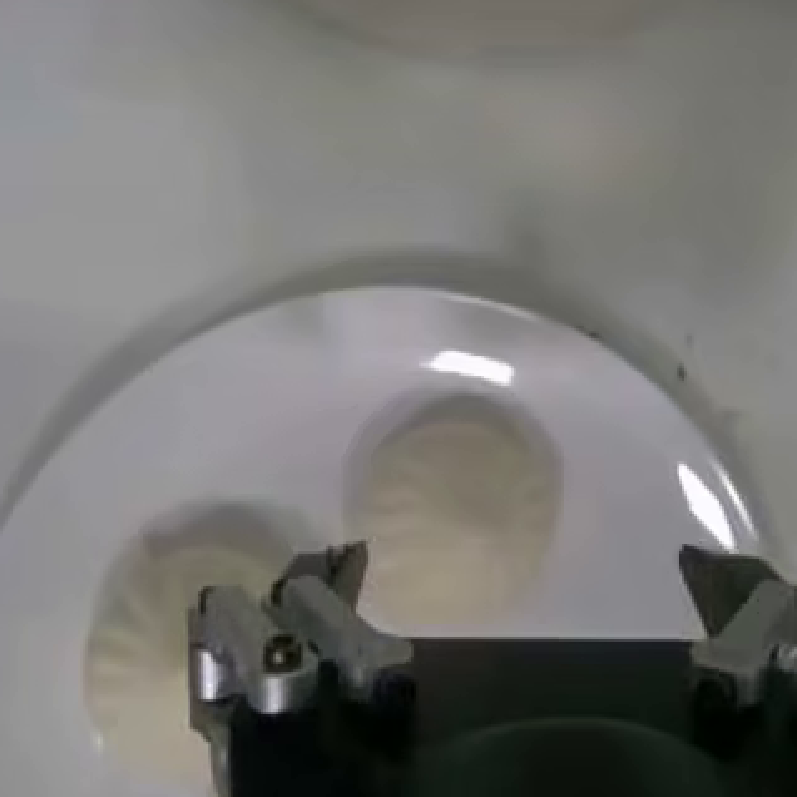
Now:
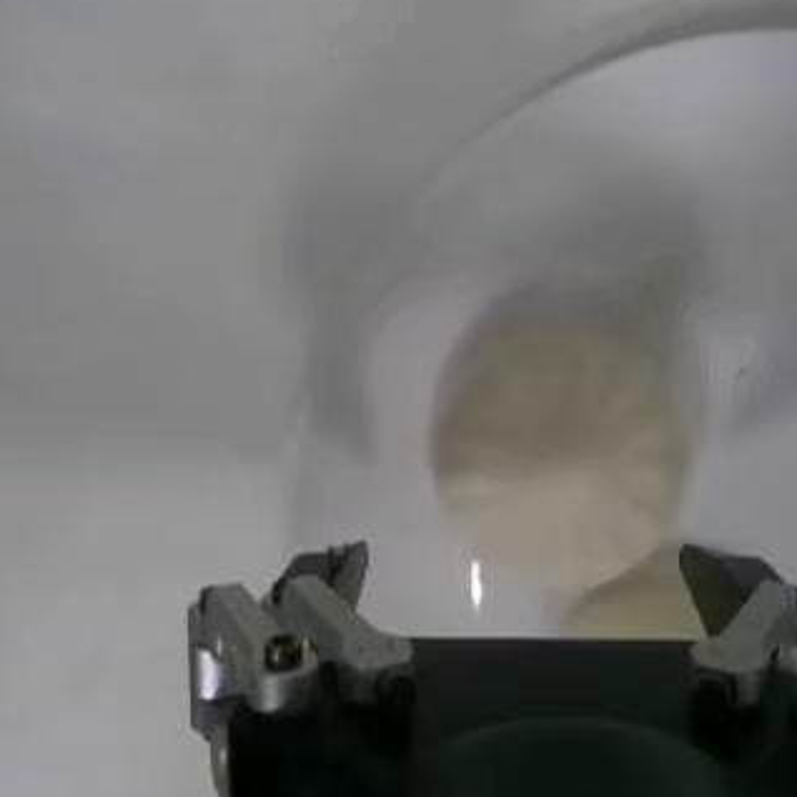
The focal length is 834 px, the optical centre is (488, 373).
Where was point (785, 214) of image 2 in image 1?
[393, 420]
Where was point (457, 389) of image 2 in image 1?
[111, 608]
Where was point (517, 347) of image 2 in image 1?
[165, 562]
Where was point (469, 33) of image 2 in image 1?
[109, 296]
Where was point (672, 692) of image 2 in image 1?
on the gripper
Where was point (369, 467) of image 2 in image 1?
[30, 692]
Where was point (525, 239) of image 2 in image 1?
[164, 468]
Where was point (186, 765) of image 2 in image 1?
out of view
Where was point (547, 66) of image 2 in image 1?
[180, 317]
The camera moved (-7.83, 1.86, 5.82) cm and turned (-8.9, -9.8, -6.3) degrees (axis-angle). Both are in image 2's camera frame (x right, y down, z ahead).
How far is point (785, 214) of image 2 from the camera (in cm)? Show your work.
In image 1: (393, 420)
Lens distortion: small
With the camera's turn undone = (393, 420) rotated by (8.9, 9.8, 6.3) degrees = (539, 287)
Disparity in x = 539 − 785 = -246 px
Pixels from centre = 539 − 488 = 51 px
Depth = (focal length × move right − pixels from centre × move ahead) ÷ disparity = (834 × (-7.83) − 51 × 5.82) ÷ (-246) = (-6530.22 − 296.82) ÷ (-246) = -6827.04 ÷ (-246) = 27.8 cm
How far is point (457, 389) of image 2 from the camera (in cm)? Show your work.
In image 1: (111, 608)
Lens distortion: small
With the camera's turn undone = (111, 608) rotated by (8.9, 9.8, 6.3) degrees = (265, 432)
Disparity in x = 265 − 457 = -192 px
Pixels from centre = 265 − 488 = -223 px
Depth = (focal length × move right − pixels from centre × move ahead) ÷ disparity = (834 × (-7.83) − (-223) × 5.82) ÷ (-192) = (-6530.22 − (-1297.86)) ÷ (-192) = -5232.36 ÷ (-192) = 27.3 cm
